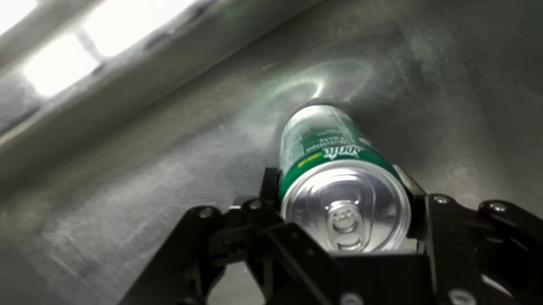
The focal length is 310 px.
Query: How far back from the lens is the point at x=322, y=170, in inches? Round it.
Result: 5 inches
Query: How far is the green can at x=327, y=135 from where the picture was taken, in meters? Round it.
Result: 0.15 meters
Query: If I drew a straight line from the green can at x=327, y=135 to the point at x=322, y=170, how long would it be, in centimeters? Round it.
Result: 3 centimeters
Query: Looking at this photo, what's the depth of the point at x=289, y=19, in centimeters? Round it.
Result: 19 centimeters
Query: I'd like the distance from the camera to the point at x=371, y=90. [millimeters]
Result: 202 millimeters
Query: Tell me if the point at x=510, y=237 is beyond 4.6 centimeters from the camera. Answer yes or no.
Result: Yes
